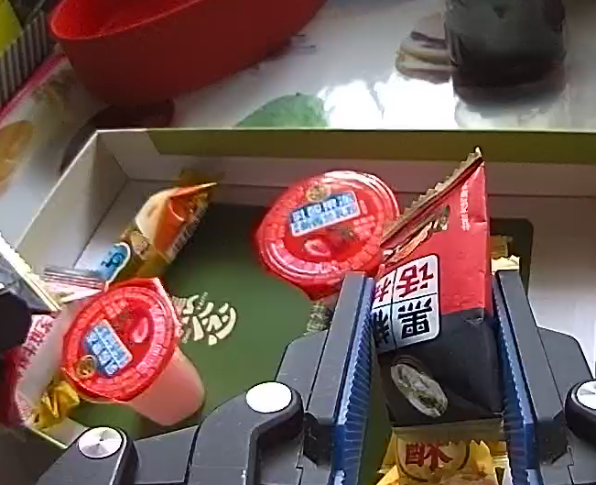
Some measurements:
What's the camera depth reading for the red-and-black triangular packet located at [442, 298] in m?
~0.104 m
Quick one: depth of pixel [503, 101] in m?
~0.249 m
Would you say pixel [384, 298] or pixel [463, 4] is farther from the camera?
pixel [463, 4]
